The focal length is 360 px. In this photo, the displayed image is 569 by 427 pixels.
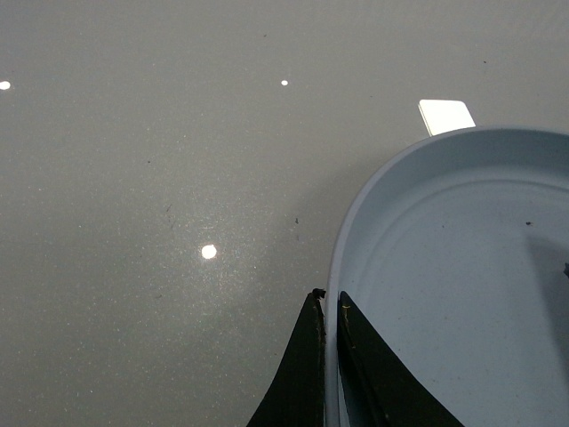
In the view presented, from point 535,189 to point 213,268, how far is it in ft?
0.45

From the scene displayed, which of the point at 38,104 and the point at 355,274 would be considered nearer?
the point at 355,274

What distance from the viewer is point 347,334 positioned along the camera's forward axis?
0.08 metres

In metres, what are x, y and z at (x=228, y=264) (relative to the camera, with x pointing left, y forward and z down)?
(0.021, 0.132, 0.017)

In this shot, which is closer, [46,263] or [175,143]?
[46,263]

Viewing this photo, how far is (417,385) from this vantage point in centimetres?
6.8

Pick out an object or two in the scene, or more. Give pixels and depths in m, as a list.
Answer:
- plate [428,267]: 0.129 m

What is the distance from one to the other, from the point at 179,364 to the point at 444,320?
0.290 ft

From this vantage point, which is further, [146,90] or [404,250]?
[146,90]

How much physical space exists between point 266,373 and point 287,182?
7.7 centimetres

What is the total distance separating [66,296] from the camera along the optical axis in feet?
0.40

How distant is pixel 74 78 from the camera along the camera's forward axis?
0.18m

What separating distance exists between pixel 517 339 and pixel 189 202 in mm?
129

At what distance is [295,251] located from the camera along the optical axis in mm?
135

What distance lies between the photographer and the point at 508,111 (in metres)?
0.20

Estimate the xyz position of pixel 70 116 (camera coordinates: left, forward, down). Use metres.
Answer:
(0.101, 0.165, -0.048)

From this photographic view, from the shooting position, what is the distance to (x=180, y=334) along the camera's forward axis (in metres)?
0.12

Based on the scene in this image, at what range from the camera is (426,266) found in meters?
0.13
